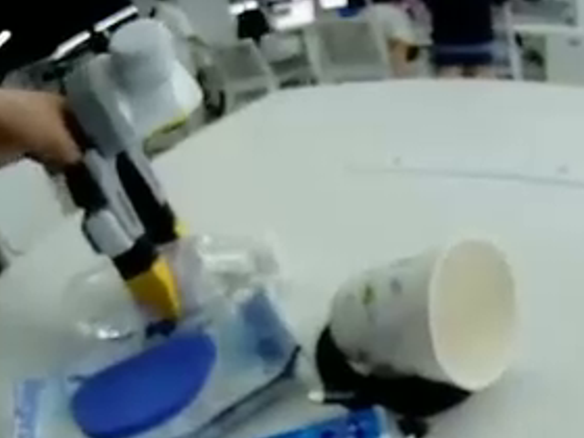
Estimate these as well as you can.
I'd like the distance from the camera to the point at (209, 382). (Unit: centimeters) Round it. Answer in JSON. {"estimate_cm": 25}
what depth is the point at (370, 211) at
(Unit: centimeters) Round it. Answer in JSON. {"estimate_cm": 42}
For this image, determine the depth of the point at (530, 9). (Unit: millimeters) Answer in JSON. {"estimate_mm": 3909}
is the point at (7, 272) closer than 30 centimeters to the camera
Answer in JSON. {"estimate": false}
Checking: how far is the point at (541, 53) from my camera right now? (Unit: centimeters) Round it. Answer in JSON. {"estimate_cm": 251}
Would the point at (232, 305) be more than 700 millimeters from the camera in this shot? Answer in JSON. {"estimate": false}
